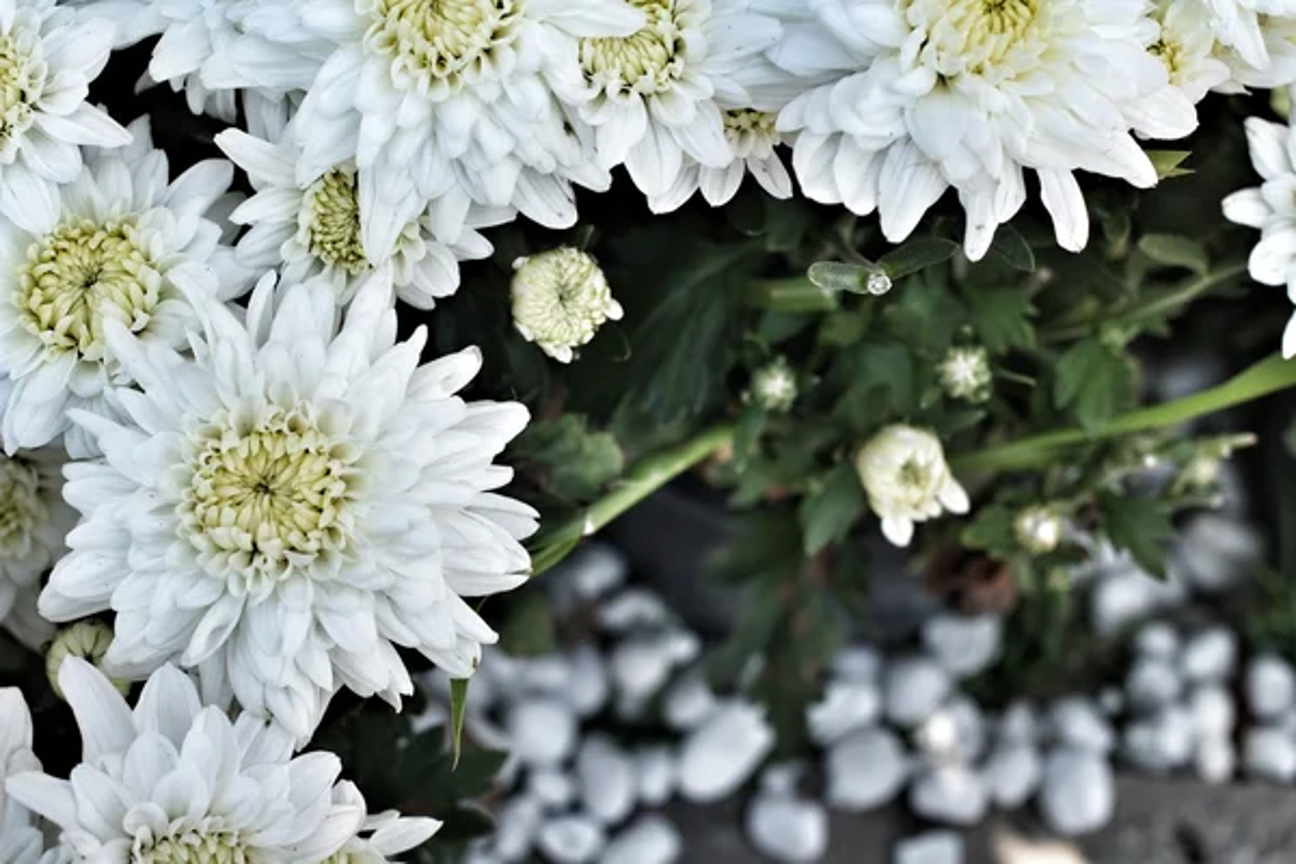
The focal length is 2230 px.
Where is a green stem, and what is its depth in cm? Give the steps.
Location: (629, 493)
Edges: (532, 562), (733, 424)
Span in the image = √((733 - 532)² + (562 - 424)²) = 244 px
Physical span ≈ 4.2 cm
Depth = focal length × physical span / span in the image = 2230 × 4.2 / 244 = 38.4 cm
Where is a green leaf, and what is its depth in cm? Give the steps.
Location: (1094, 383)
Edges: (1085, 340), (1100, 426)
Span in the image = √((1100 - 1085)² + (426 - 340)²) = 87 px
Physical span ≈ 1.5 cm
Depth = focal length × physical span / span in the image = 2230 × 1.5 / 87 = 38.4 cm
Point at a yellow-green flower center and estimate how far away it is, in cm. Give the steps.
Location: (268, 493)
Edges: (182, 502), (357, 482)
Span in the image = √((357 - 182)² + (502 - 482)²) = 176 px
Physical span ≈ 2.6 cm
Depth = focal length × physical span / span in the image = 2230 × 2.6 / 176 = 32.9 cm
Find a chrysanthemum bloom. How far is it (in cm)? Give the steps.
Location: (292, 504)
Edges: (68, 538), (508, 469)
Span in the image = √((508 - 68)² + (538 - 469)²) = 445 px
Physical span ≈ 6.6 cm
Depth = focal length × physical span / span in the image = 2230 × 6.6 / 445 = 33.1 cm
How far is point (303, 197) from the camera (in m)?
0.344
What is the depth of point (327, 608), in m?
0.328
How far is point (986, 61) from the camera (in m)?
0.325
